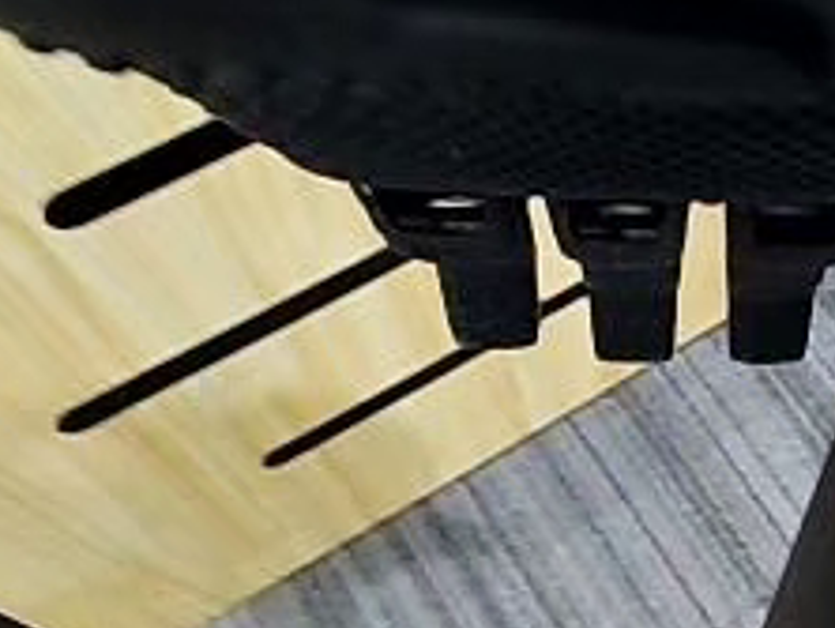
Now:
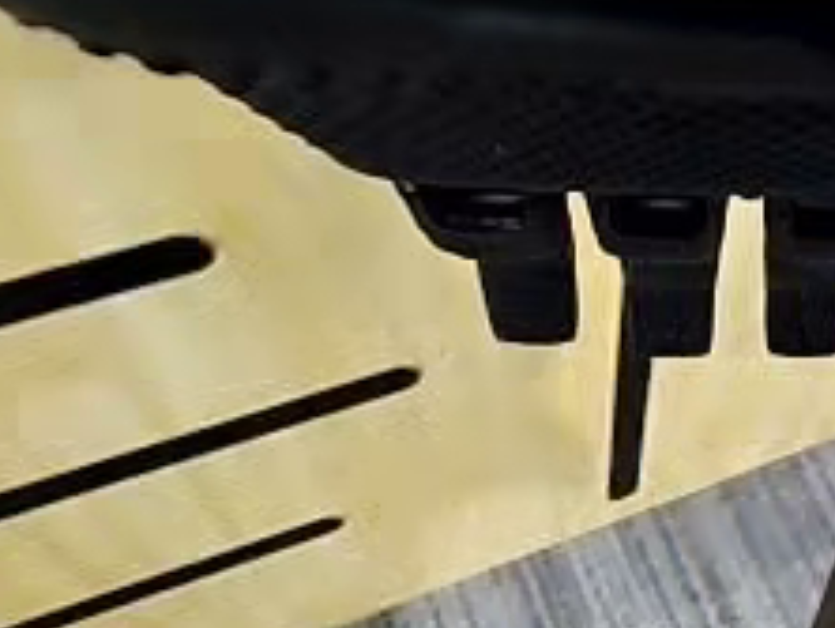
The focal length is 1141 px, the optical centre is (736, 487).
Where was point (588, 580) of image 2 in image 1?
hidden
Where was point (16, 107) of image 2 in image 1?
out of view
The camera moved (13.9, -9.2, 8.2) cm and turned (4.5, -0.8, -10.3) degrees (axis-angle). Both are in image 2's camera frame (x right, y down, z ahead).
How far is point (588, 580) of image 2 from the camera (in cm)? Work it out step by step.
Match in image 1: hidden, so can't triangulate
Depth by eye ≈ 70.1 cm
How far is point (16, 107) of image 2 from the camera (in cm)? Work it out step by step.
Match in image 1: out of view, so can't triangulate
Depth by eye ≈ 23.1 cm
